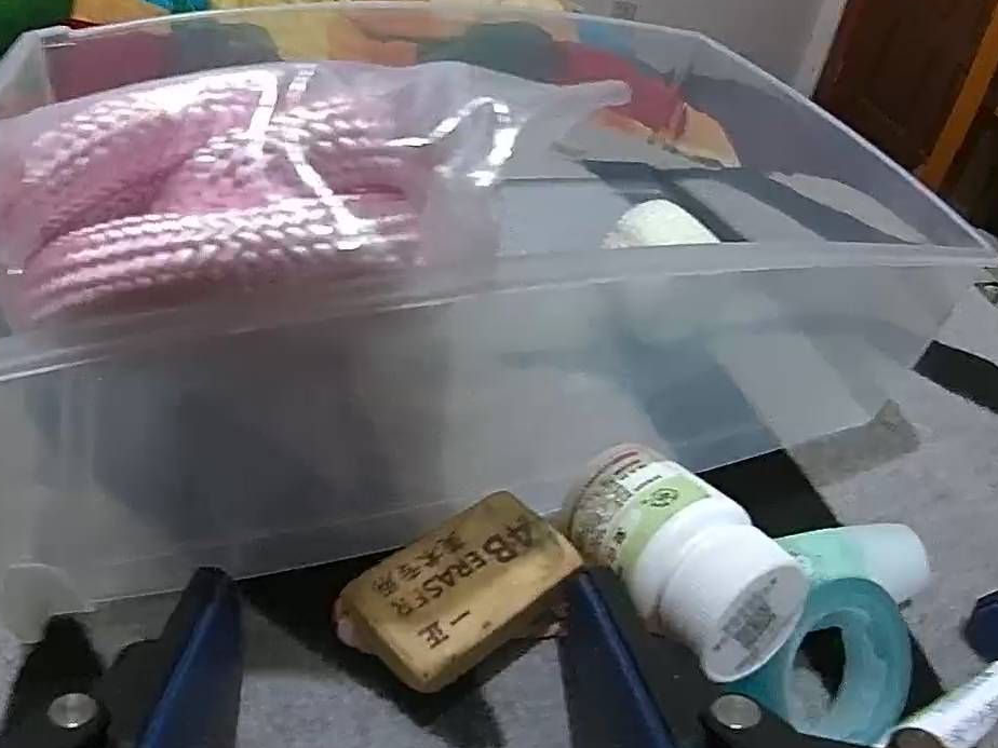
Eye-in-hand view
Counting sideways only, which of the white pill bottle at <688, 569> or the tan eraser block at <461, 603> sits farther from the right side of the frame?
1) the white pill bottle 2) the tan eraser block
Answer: 2
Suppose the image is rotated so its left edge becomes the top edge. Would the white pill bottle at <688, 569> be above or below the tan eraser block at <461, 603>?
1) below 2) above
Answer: 1
